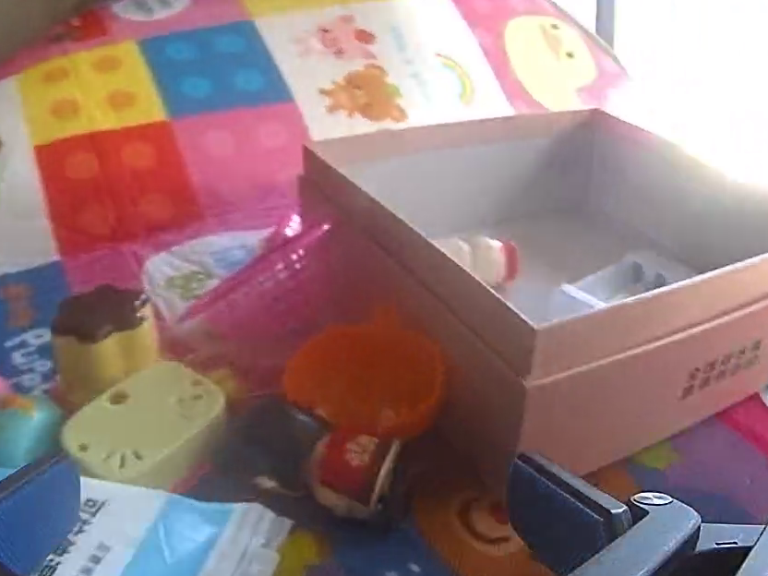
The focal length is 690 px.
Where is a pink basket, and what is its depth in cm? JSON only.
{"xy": [270, 282], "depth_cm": 30.4}
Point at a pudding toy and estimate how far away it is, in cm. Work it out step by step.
Pixel: (103, 342)
Edge pixels: (53, 359), (155, 323)
Apparent size = √((155 - 53)² + (359 - 323)²) = 108 px
True size ≈ 4.3 cm
Depth = focal length · true size / apparent size = 690 · 4.3 / 108 = 27.5 cm
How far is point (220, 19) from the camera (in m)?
0.55
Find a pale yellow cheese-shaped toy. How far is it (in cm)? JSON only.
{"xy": [145, 429], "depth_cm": 22.3}
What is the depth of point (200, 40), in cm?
53.1
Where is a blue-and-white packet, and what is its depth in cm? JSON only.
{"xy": [159, 558], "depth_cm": 16.4}
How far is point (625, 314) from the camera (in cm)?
19.2
